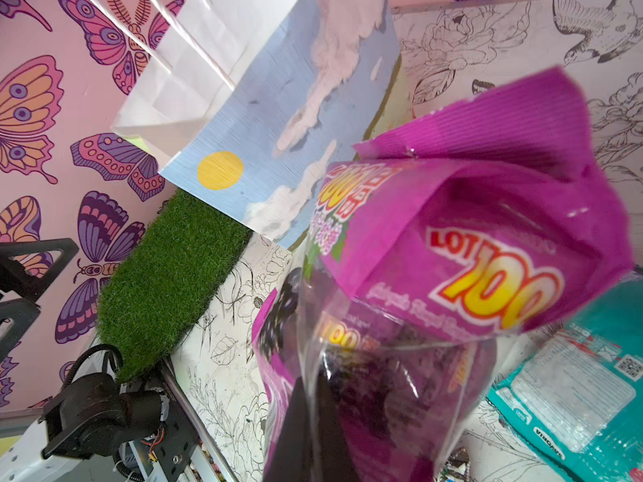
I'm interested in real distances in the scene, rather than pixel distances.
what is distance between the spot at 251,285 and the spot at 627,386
411 millimetres
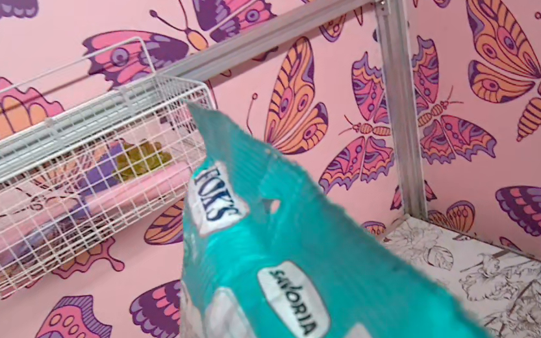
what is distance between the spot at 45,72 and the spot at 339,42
444 millimetres
